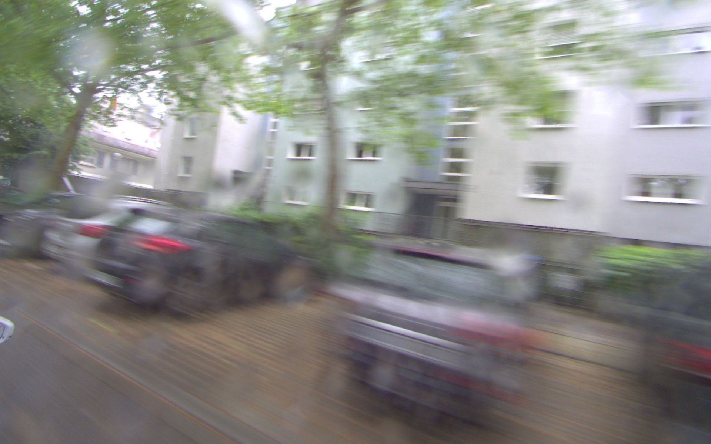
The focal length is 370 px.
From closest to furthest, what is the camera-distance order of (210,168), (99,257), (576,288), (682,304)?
(682,304)
(99,257)
(576,288)
(210,168)

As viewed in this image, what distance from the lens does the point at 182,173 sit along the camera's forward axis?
2679 centimetres

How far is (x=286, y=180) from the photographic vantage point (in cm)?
2321

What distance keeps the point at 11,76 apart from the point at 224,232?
2493 cm

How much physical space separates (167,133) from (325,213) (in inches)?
1071

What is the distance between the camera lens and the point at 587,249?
40.0 feet

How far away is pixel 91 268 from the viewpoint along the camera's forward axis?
4.88 meters

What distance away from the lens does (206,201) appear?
24.8 meters

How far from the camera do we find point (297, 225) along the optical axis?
16.1 m

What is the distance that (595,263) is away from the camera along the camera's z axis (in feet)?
37.1

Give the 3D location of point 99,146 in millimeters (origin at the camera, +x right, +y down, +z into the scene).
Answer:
(-24443, -7765, 34594)

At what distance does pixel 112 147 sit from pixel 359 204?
93.7 feet

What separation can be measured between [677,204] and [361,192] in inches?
538

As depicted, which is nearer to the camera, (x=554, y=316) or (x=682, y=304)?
(x=682, y=304)

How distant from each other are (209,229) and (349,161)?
16.0 meters

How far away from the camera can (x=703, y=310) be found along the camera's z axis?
2.32 meters

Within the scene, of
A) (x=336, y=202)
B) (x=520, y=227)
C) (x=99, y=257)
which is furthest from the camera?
(x=520, y=227)

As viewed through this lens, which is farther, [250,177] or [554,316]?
[250,177]

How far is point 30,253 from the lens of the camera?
7952mm

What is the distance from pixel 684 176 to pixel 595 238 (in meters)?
5.03

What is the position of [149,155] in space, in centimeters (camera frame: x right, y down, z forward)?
(-2169, -771, 3823)

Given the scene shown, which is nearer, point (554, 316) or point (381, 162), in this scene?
point (554, 316)

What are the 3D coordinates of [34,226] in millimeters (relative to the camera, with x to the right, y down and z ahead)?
(-6737, -112, 7621)
